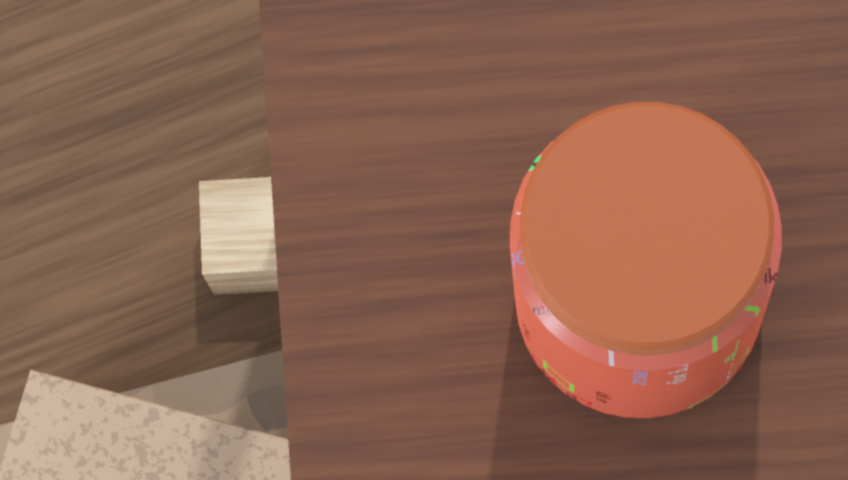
The depth at the jar @ <643, 258> is 98.0 cm.
The depth at the spot at pixel <695, 133> is 98.8 cm.
The depth at the spot at pixel <116, 410> is 147.4 cm.
The depth at the spot at pixel <30, 400> is 147.7 cm.
The depth at the spot at pixel <481, 351> is 110.3 cm.
The depth at the spot at pixel <365, 295> is 110.9 cm.
The range from the camera to the spot at pixel <436, 273> is 111.0 cm.
